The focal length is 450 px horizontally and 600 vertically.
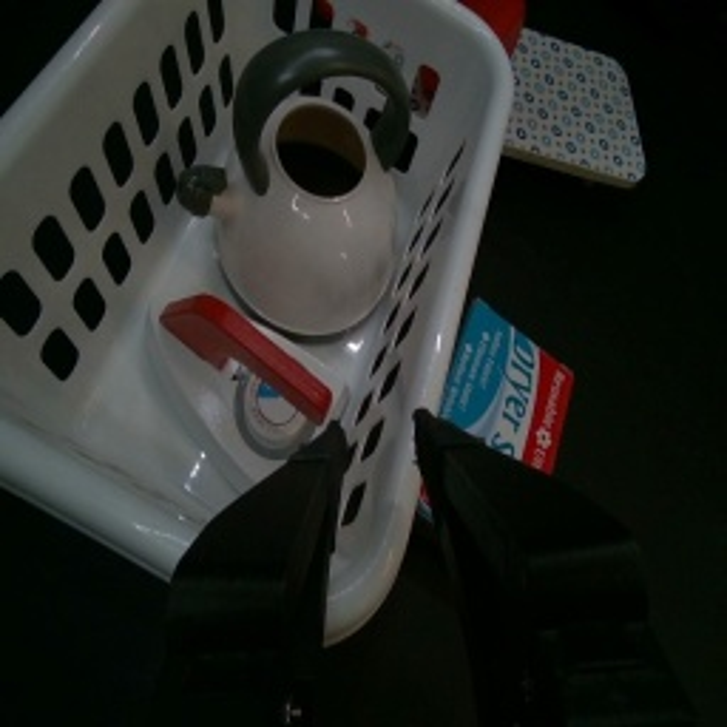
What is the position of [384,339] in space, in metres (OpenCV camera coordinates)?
(0.012, -0.012, 0.267)

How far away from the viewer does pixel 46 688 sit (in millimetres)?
207

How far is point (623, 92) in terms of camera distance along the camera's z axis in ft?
1.297

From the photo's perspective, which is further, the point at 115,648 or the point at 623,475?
the point at 623,475

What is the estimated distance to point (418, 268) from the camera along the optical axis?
0.807 feet

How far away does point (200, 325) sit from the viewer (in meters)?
0.208

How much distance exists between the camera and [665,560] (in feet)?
0.967

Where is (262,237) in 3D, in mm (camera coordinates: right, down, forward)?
(-56, -54, 245)

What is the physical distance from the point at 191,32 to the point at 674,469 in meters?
0.389

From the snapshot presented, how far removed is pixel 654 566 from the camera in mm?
292

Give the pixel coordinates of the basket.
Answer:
(117, 174)

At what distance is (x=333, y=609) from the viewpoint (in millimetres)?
143

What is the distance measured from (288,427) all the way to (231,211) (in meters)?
0.094

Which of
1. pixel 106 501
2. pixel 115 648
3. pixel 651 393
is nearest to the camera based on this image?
pixel 106 501

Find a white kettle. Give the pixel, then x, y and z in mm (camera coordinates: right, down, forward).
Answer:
(313,214), at (-28, -62, 240)

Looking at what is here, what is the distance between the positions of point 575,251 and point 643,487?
0.471ft

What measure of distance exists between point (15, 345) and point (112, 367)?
59mm

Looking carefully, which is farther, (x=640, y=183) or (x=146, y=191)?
(x=640, y=183)

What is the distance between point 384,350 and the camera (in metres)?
0.259
